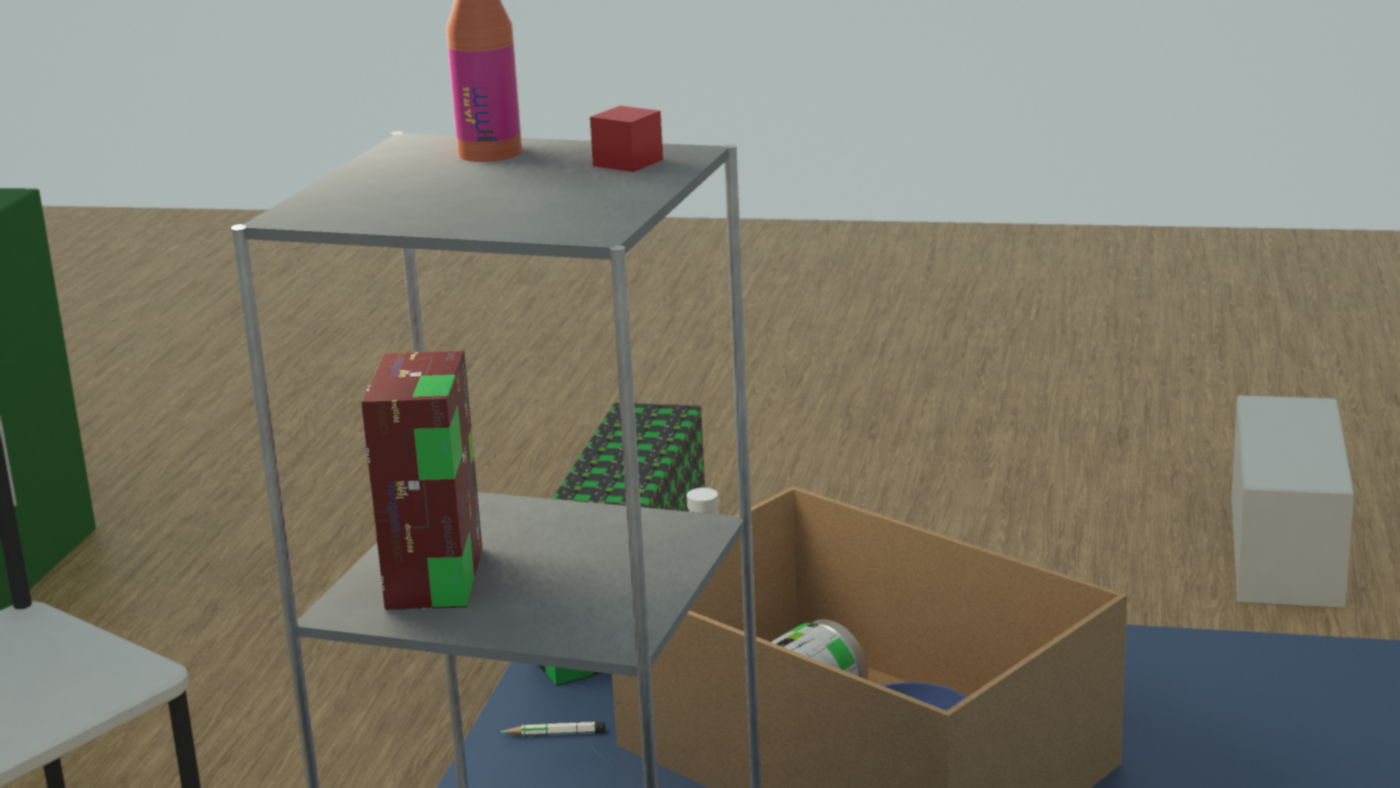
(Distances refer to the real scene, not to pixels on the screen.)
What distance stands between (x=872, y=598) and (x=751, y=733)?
0.327 m

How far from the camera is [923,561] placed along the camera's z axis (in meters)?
1.964

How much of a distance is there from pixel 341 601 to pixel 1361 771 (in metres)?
0.917

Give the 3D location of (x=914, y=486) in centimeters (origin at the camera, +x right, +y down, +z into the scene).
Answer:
(47.7, 20.6, 466.3)

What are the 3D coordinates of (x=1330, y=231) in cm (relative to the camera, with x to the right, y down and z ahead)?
(187.1, -48.2, 622.1)

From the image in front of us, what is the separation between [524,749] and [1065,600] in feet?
1.697

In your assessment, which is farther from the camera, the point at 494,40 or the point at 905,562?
the point at 905,562

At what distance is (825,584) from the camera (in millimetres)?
2064

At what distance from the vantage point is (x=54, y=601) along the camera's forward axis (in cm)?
432.6

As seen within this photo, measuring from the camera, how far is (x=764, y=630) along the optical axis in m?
2.071

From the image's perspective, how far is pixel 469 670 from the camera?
3975 millimetres

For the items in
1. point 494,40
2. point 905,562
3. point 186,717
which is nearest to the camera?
point 494,40

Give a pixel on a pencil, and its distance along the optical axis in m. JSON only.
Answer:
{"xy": [557, 729], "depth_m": 1.966}

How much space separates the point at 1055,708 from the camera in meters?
1.768

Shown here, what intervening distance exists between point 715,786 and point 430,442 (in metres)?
0.531

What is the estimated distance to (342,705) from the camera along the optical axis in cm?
387.4

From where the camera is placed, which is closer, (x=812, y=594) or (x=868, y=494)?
(x=812, y=594)

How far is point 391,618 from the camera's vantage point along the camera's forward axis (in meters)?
1.532
